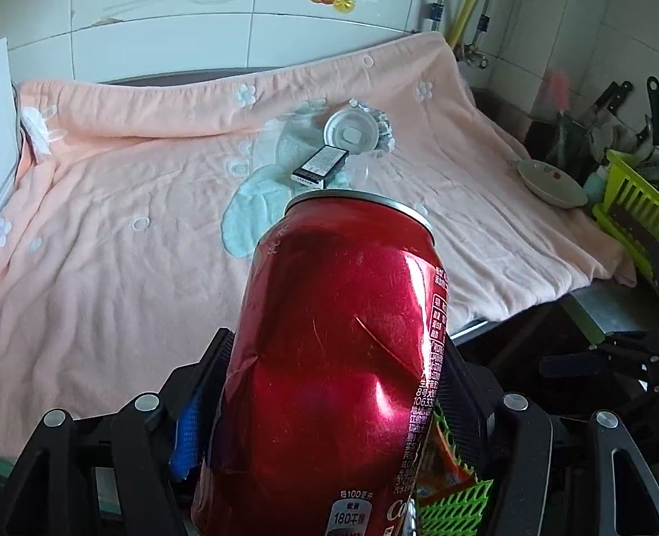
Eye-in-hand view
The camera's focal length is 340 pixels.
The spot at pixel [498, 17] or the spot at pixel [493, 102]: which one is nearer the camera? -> the spot at pixel [498, 17]
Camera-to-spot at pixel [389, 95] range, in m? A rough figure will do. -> around 0.62 m
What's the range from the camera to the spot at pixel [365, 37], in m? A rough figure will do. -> around 0.58 m
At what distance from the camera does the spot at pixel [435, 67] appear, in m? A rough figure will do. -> around 0.60 m
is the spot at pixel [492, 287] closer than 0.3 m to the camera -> nope
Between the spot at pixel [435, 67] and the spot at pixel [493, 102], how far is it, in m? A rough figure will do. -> around 0.30 m
